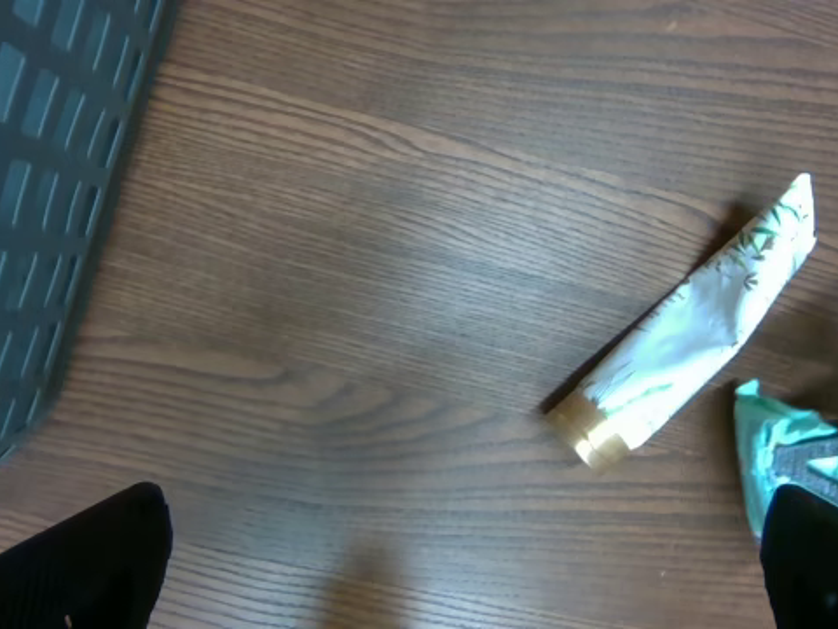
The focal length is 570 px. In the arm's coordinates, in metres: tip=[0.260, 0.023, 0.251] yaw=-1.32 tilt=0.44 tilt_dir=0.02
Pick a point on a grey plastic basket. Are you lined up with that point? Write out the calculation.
Grey plastic basket: at (23, 70)
Going straight down, the gripper lands at: (412, 359)
Gap right in the picture: about -0.149 m
Gap up in the picture: about 0.122 m
Picture right, in the arm's axes = (cos(yaw), sin(yaw)) = (cos(-1.32), sin(-1.32)) = (0.248, -0.969)
Picture up, in the arm's axes = (-sin(yaw), cos(yaw)) = (0.969, 0.248)
Move = gap right * picture right + gap up * picture up = -0.149 * (0.248, -0.969) + 0.122 * (0.969, 0.248) = (0.081, 0.175) m
Target = tip + move = (0.260, 0.023) + (0.081, 0.175) = (0.341, 0.198) m
Distance to move = sqrt(0.081^2 + 0.175^2) = 0.193 m
Lined up (within 0.02 m)? 0.193 >= 0.02, so no
